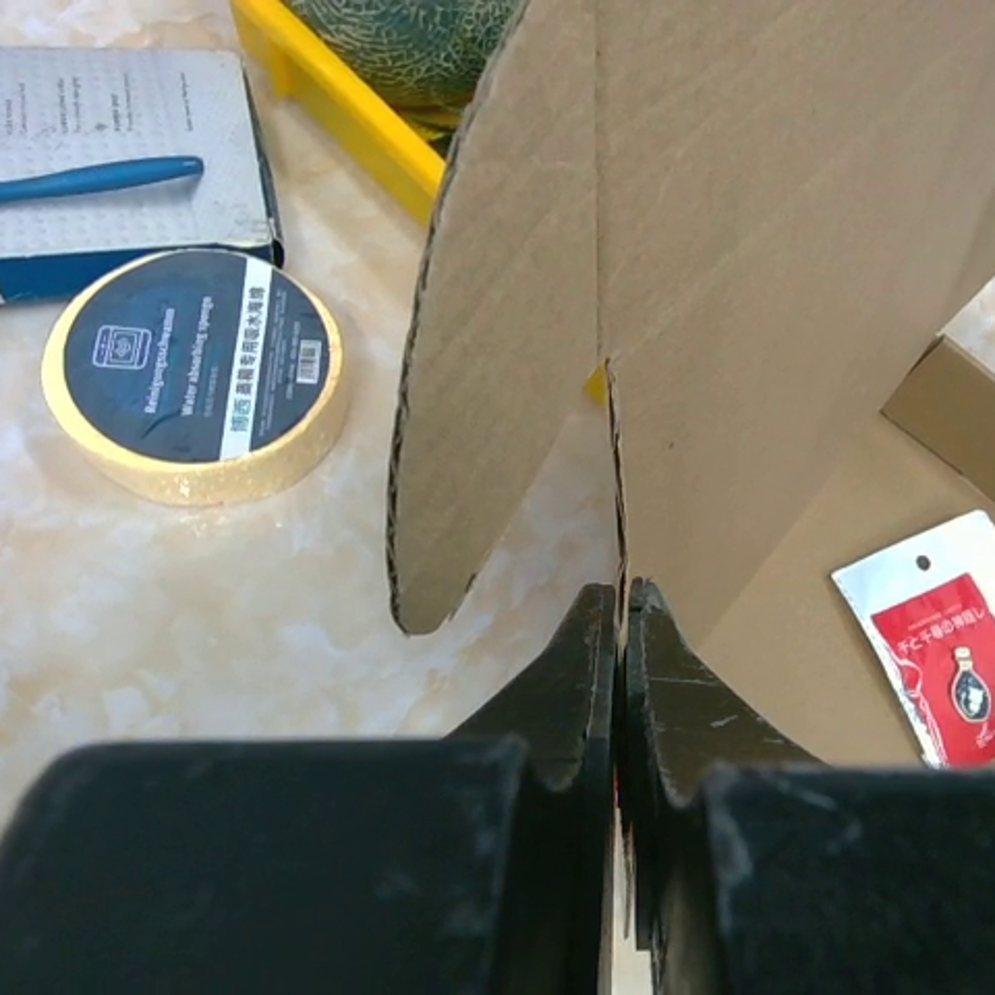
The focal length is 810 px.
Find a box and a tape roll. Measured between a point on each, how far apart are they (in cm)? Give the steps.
Box: at (34, 112), depth ≈ 34.0 cm
Tape roll: at (189, 372), depth ≈ 30.9 cm
Offset across the image ≈ 14.2 cm
Depth offset = 34.0 - 30.9 = 3.1 cm
Distance = √(offset across the image² + depth offset²) = √(14.2² + 3.1²) = 14.5 cm
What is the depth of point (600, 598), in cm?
13.4
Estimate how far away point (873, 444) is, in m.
0.43
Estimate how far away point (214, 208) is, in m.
0.34
